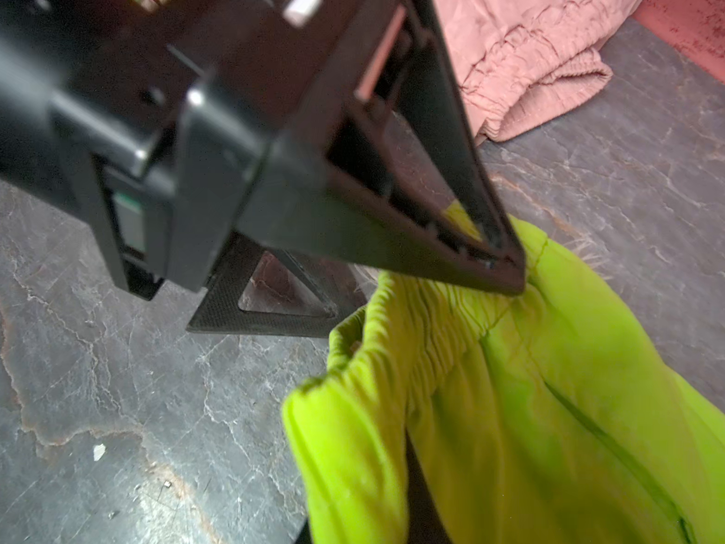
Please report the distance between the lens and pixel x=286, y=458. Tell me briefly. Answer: Around 16.0 cm.
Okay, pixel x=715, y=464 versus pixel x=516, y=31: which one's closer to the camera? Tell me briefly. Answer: Looks like pixel x=715, y=464.
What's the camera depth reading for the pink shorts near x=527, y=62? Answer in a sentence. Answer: That's 22.6 cm.
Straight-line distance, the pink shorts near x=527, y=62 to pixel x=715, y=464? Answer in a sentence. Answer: I get 25.3 cm.
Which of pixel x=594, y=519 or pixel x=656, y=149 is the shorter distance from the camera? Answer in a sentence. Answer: Pixel x=594, y=519 is closest.
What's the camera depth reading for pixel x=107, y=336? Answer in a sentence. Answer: The camera is 17.8 cm from pixel x=107, y=336.
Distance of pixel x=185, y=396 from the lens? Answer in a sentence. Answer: It's roughly 16.8 cm from the lens.
